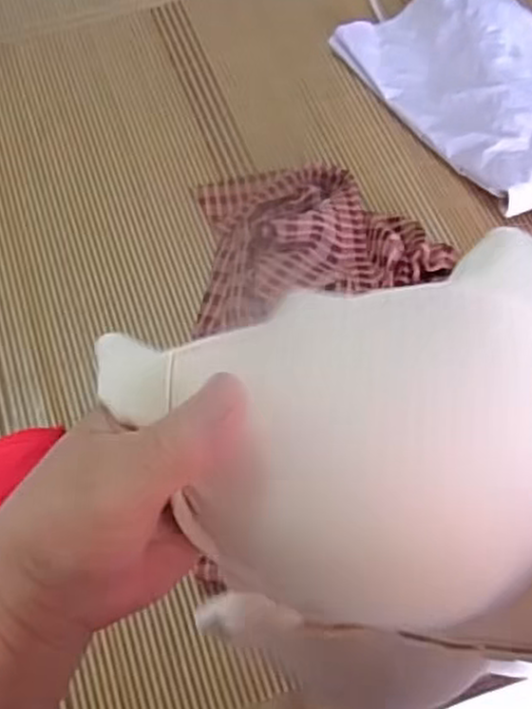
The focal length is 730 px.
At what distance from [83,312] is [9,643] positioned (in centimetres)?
59.2

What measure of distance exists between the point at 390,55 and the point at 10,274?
51.1 cm

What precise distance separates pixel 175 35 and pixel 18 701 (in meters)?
0.877

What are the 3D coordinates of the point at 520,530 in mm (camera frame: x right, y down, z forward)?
(83, 58, 235)

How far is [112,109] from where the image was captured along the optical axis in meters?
0.885

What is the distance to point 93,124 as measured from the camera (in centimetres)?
87.6

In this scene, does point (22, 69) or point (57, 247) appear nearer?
point (57, 247)

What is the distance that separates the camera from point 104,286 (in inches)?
31.12

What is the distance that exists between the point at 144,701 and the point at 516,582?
1.394 feet

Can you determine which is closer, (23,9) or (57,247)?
(57,247)

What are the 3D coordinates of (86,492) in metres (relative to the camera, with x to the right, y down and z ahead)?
(-0.052, 0.041, 0.209)

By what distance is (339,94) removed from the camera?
34.31 inches

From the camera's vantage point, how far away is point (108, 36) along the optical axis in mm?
944

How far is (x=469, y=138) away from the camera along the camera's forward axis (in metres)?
0.817

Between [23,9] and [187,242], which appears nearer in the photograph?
[187,242]

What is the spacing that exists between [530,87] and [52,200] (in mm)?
543

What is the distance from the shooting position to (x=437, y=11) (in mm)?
891

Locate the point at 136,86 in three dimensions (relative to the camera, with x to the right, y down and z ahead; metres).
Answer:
(-0.157, -0.321, 0.902)

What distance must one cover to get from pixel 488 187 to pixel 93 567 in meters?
0.684

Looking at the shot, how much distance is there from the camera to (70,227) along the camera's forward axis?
81.7cm

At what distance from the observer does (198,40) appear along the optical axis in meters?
0.935
